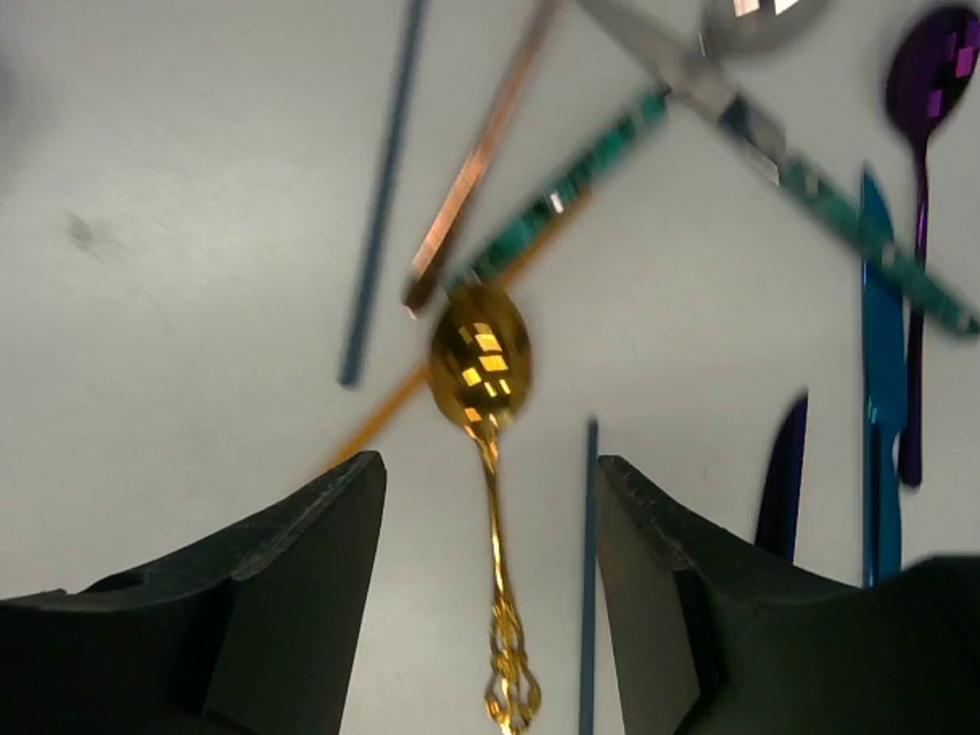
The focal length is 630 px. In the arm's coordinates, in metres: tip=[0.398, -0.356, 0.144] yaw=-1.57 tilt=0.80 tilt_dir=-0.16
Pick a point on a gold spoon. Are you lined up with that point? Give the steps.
Gold spoon: pixel (480, 353)
Going straight down, the gripper lands at: (454, 414)
Error right in the picture ≈ 0.009 m
Error up in the picture ≈ 0.024 m
Picture right, in the arm's axes = (cos(yaw), sin(yaw)) = (cos(-1.57), sin(-1.57)) = (0.001, -1.000)
Picture up, in the arm's axes = (-sin(yaw), cos(yaw)) = (1.000, 0.001)
Move = error right * picture right + error up * picture up = 0.009 * (0.001, -1.000) + 0.024 * (1.000, 0.001) = (0.024, -0.009) m
New position = tip + move = (0.398, -0.356) + (0.024, -0.009) = (0.422, -0.365) m
Length of the move = sqrt(0.024^2 + (-0.009)^2) = 0.026 m
Lined up (within 0.02 m)? 0.026 >= 0.02, so no
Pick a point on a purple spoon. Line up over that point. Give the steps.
Purple spoon: pixel (935, 60)
Going straight down, the gripper lands at: (454, 414)
Error right in the picture ≈ 0.190 m
Error up in the picture ≈ 0.141 m
Picture right, in the arm's axes = (cos(yaw), sin(yaw)) = (cos(-1.57), sin(-1.57)) = (0.001, -1.000)
Picture up, in the arm's axes = (-sin(yaw), cos(yaw)) = (1.000, 0.001)
Move = error right * picture right + error up * picture up = 0.190 * (0.001, -1.000) + 0.141 * (1.000, 0.001) = (0.141, -0.190) m
New position = tip + move = (0.398, -0.356) + (0.141, -0.190) = (0.539, -0.546) m
Length of the move = sqrt(0.141^2 + (-0.190)^2) = 0.237 m
Lined up already (within 0.02 m)? 0.237 >= 0.02, so no
